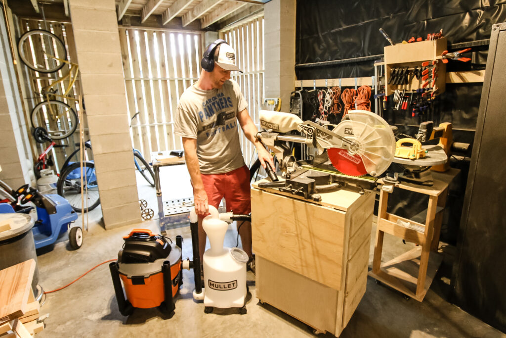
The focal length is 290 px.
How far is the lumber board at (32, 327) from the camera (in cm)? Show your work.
Edges: (28, 332), (43, 322)
Physical span across the line of sight ~ 11.4 cm
Apparent span = sqrt((43 - 28)**2 + (332 - 322)**2) = 18 px
Distance from the camera = focal length * physical span / apparent span = 290 * 11.4 / 18 = 183.7 cm
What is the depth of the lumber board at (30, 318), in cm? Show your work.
Edges: (19, 320), (38, 317)
Physical span across the line of sight ~ 12.5 cm
Apparent span = sqrt((38 - 19)**2 + (320 - 317)**2) = 19 px
Distance from the camera = focal length * physical span / apparent span = 290 * 12.5 / 19 = 190.8 cm
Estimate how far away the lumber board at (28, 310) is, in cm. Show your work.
Edges: (20, 317), (39, 313)
Physical span across the line of sight ~ 12.7 cm
Apparent span = sqrt((39 - 20)**2 + (317 - 313)**2) = 19 px
Distance from the camera = focal length * physical span / apparent span = 290 * 12.7 / 19 = 193.8 cm
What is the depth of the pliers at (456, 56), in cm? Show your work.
Edges: (442, 60), (470, 58)
Physical span across the line of sight ~ 21.6 cm
Apparent span = sqrt((470 - 442)**2 + (60 - 58)**2) = 28 px
Distance from the camera = focal length * physical span / apparent span = 290 * 21.6 / 28 = 223.7 cm
